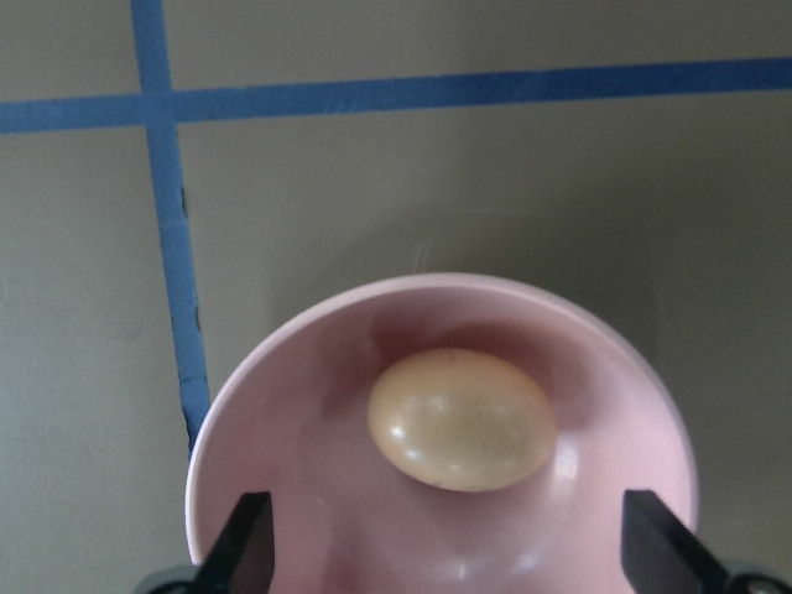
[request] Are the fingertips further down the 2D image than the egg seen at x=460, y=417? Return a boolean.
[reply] True.
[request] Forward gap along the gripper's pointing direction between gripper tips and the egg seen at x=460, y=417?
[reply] About 8 millimetres, forward only.
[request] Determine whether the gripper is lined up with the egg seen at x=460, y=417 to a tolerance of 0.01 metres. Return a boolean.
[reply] false
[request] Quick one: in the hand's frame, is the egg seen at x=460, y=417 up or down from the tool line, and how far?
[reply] It's 22 millimetres up in the gripper's frame.
